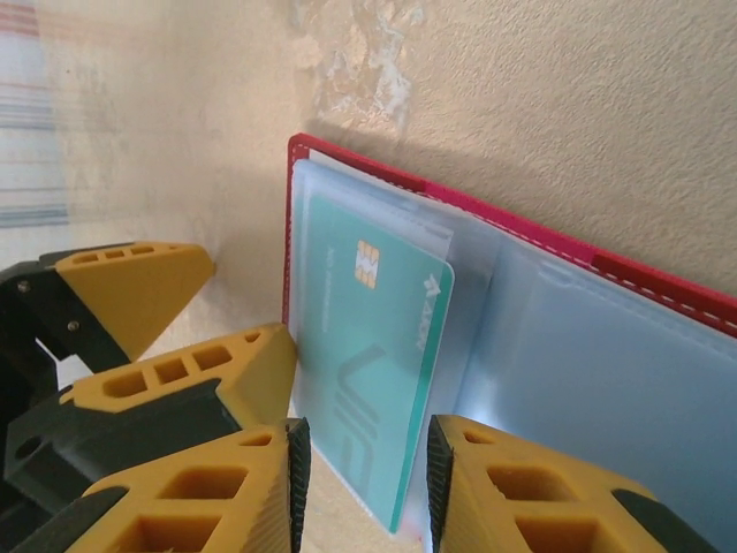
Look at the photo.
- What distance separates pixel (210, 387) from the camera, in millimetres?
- 118 millimetres
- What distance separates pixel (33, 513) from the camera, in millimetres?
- 119 millimetres
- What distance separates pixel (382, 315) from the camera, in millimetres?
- 115 millimetres
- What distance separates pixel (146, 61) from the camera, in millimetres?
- 255 millimetres
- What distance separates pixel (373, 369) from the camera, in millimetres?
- 122 millimetres
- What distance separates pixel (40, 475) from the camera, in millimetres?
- 102 millimetres
